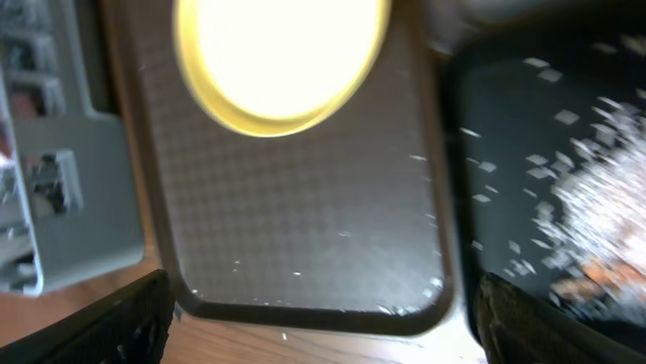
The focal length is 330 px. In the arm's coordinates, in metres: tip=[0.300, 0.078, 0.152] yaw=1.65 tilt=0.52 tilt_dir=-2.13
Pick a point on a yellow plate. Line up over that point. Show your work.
Yellow plate: at (277, 56)
Spot straight below the gripper: (413, 203)
Offset right in the image: about -0.113 m
Offset up in the image: about 0.113 m
Image right, in the arm's axes = (cos(yaw), sin(yaw)) = (cos(1.65), sin(1.65)) = (-0.079, 0.997)
Image up, in the arm's axes = (-sin(yaw), cos(yaw)) = (-0.997, -0.079)
Move = offset right * image right + offset up * image up = -0.113 * (-0.079, 0.997) + 0.113 * (-0.997, -0.079) = (-0.104, -0.122) m
Goal = tip + move = (0.300, 0.078) + (-0.104, -0.122) = (0.196, -0.044) m
Distance to move = sqrt((-0.104)^2 + (-0.122)^2) = 0.160 m
Lined up already (within 0.02 m)? 0.160 >= 0.02, so no
